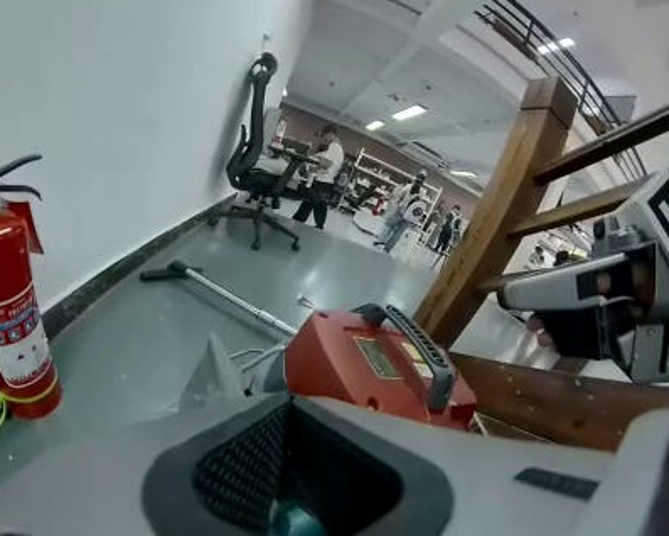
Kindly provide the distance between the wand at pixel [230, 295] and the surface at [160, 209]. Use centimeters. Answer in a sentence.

I get 49.5 centimetres.

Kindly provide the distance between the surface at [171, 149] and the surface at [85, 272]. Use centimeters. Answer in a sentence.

I get 56.2 centimetres.

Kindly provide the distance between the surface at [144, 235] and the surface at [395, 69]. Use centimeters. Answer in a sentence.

I get 400.1 centimetres.

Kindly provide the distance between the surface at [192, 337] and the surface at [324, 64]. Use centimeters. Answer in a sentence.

I get 498.8 centimetres.

